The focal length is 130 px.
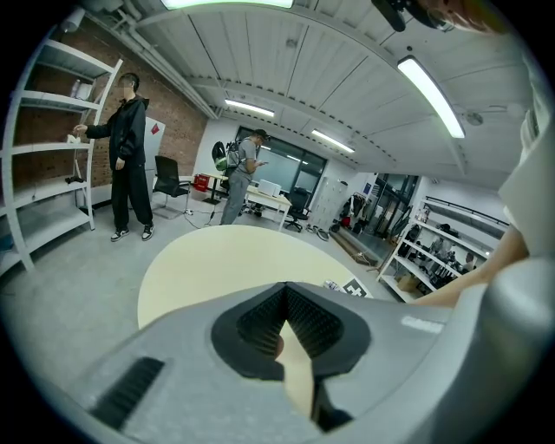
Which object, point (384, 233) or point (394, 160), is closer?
point (394, 160)

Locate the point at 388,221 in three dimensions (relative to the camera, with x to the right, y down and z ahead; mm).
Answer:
(5112, 59, 5392)

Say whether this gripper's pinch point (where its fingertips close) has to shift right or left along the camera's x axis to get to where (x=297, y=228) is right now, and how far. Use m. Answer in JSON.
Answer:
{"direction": "right", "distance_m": 0.401}

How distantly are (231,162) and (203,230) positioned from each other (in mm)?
1425

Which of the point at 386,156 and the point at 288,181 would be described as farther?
the point at 288,181

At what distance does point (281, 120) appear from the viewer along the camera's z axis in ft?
11.359

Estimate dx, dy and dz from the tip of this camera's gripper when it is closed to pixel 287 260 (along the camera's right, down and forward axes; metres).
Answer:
(0.016, 0.153, 0.545)

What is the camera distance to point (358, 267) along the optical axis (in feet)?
8.508

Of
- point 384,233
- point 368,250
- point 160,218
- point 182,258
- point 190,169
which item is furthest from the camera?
point 384,233

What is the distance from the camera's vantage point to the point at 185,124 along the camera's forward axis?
2.619 meters

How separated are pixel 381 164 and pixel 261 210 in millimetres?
4079

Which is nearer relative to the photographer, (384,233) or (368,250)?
(368,250)

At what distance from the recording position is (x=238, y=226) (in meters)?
0.819

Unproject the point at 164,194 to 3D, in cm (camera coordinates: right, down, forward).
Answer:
(-285.4, -62.0, 250.6)

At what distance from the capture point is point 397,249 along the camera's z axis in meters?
2.010

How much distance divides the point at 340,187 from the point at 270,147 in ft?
9.654

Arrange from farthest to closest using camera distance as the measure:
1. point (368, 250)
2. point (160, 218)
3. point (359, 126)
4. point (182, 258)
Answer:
point (368, 250) → point (359, 126) → point (160, 218) → point (182, 258)

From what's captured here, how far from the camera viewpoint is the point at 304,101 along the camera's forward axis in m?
2.105

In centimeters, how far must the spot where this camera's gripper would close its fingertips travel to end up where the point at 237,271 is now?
41.6

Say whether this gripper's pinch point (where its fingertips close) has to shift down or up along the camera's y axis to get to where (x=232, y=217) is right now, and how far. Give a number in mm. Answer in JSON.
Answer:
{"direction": "up", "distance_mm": 102}

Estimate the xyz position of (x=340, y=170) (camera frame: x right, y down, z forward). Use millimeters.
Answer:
(2252, -1960, 4725)

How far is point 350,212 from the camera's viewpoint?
478.0 cm

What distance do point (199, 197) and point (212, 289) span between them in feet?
12.431

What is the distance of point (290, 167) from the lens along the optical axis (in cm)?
480.5

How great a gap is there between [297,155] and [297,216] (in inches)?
106.71

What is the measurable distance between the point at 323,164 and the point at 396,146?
292.3 centimetres

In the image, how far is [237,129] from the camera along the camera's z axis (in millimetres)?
3944
